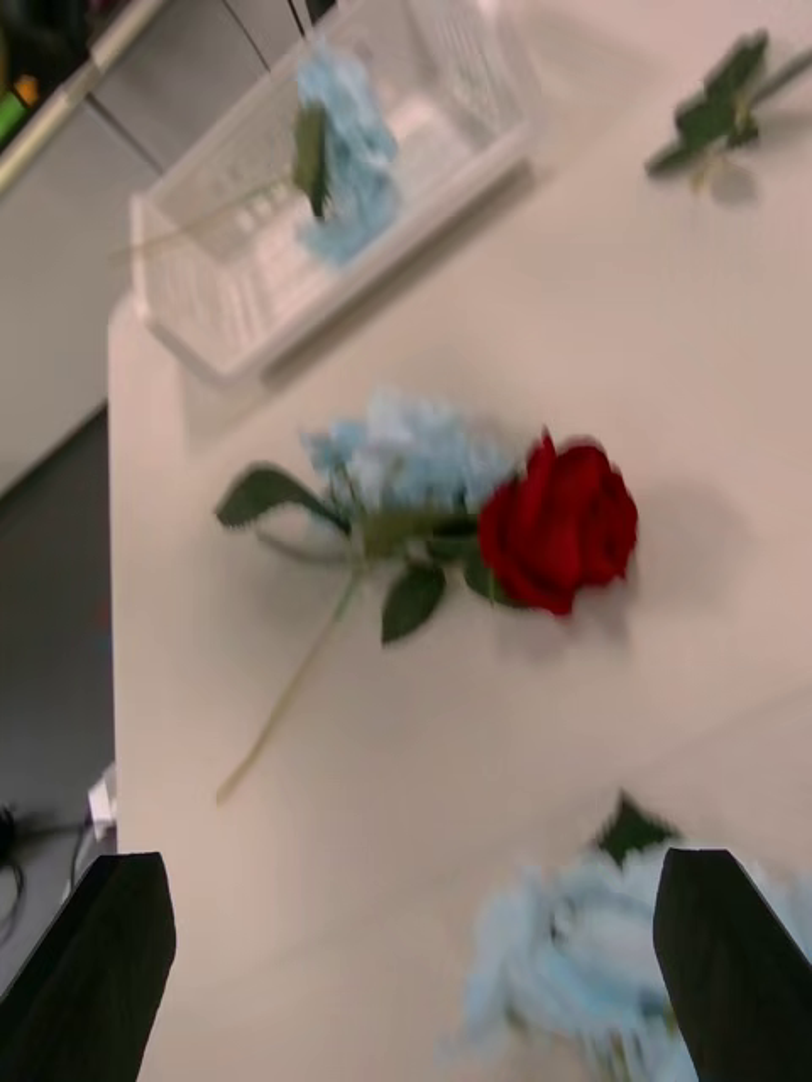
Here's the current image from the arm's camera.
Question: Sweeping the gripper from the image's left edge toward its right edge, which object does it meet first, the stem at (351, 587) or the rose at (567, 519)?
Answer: the stem

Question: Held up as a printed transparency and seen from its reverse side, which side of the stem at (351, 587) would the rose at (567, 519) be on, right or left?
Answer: left

